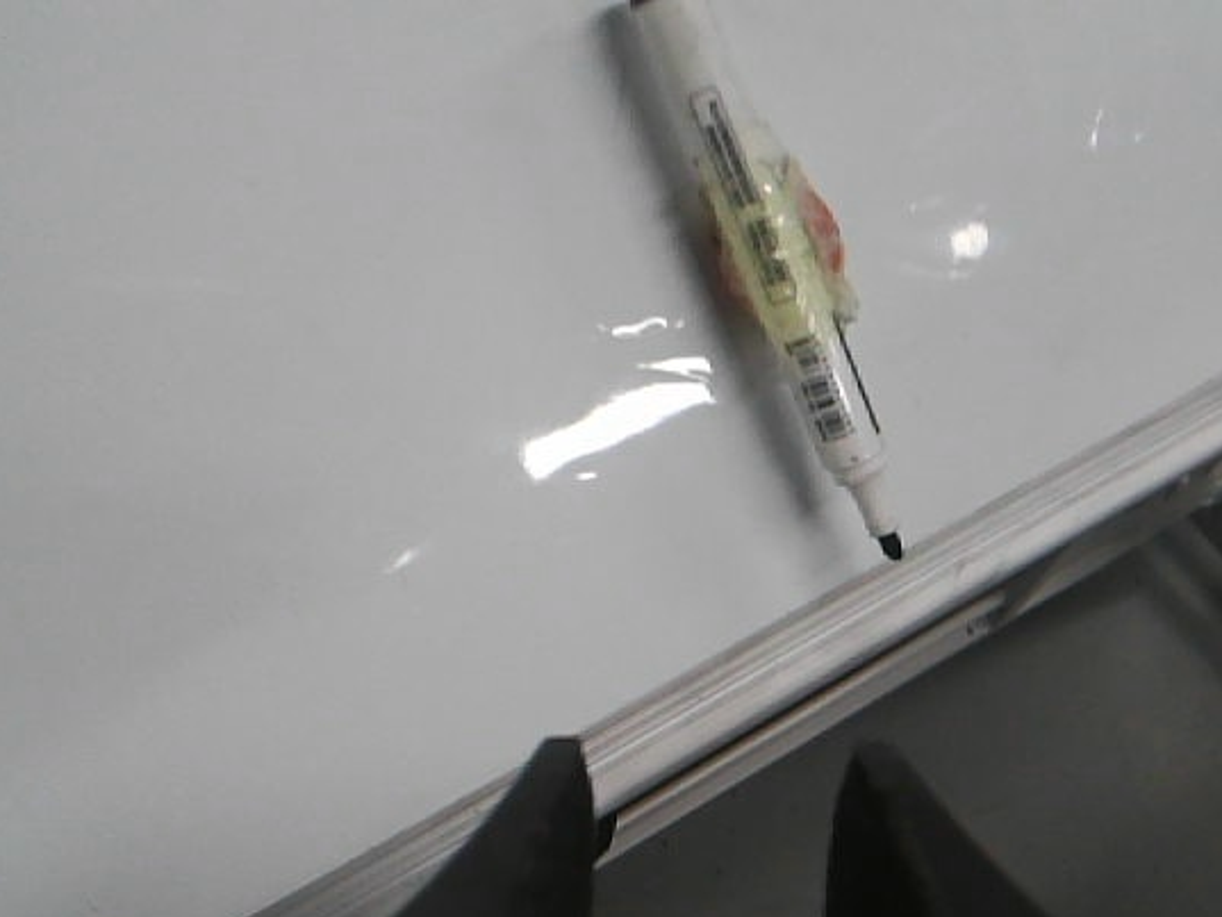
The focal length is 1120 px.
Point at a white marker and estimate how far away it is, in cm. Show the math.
Position in the image: (754, 187)
Endpoints: (743, 287), (820, 258)
Span in the image = √((820 − 743)² + (287 − 258)²) = 82 px
Actual span ≈ 1.7 cm
Depth = focal length × actual span ÷ span in the image = 1120 × 1.7 ÷ 82 = 23.2 cm
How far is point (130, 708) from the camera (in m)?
0.21
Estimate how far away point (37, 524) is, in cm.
19.9
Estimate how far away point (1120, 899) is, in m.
1.12
